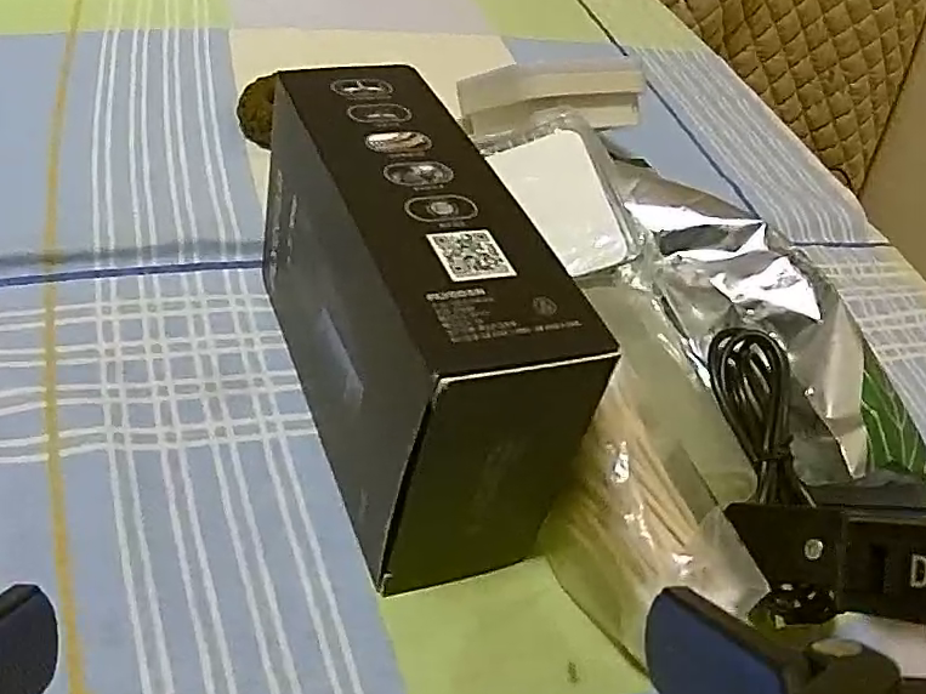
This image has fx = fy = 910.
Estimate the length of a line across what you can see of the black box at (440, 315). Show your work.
True span ≈ 14.5 cm
Endpoints: (352, 66), (527, 558)
Apparent span = √((527 − 352)² + (558 − 66)²) = 522 px
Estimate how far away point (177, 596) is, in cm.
21.6
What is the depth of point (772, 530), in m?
0.19
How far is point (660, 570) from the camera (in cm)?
19.7
